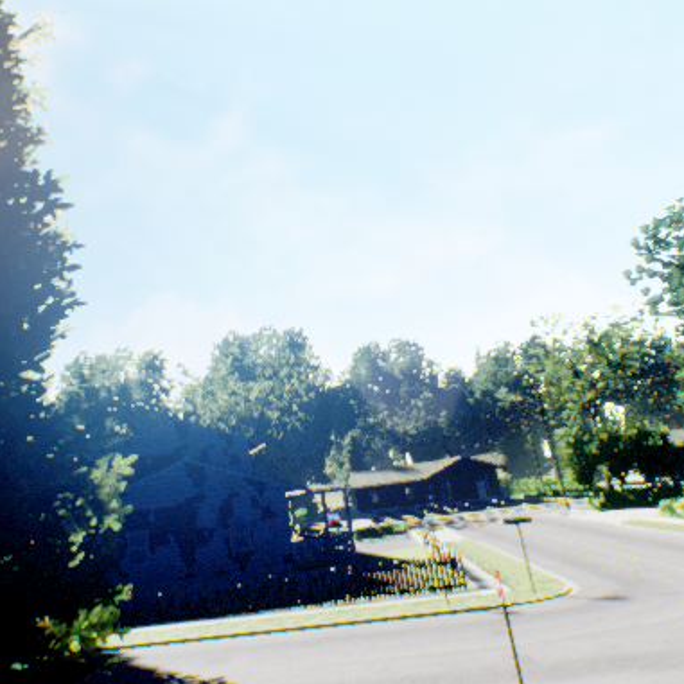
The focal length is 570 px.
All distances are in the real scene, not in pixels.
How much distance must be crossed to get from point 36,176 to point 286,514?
81.4 feet

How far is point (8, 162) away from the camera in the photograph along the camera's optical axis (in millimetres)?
9588

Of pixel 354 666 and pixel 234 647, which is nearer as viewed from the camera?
pixel 354 666

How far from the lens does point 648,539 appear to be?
32.2 meters

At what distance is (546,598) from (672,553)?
378 inches

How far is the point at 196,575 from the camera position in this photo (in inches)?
1130

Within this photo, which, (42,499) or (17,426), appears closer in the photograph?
(17,426)

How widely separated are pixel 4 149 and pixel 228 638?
56.1ft

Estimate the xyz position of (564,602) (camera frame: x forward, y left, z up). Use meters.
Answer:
(19.92, -6.85, -8.06)

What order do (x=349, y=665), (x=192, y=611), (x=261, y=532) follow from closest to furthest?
(x=349, y=665)
(x=192, y=611)
(x=261, y=532)

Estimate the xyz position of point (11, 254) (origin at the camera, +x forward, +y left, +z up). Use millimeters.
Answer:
(9499, 5863, 1561)

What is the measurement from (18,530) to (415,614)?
14.7m

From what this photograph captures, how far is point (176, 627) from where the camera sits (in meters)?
22.1

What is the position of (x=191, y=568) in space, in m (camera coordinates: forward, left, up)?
(28.71, 7.54, -10.89)

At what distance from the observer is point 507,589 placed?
886 inches

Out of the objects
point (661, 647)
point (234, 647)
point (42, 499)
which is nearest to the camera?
point (42, 499)

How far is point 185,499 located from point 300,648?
13644mm

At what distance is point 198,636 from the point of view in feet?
66.3

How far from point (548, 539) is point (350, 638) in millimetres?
22234

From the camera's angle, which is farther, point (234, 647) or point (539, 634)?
point (234, 647)

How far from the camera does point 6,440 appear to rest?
8.62 metres

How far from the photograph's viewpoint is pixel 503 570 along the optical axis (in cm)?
2696

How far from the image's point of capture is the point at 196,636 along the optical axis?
2023 cm
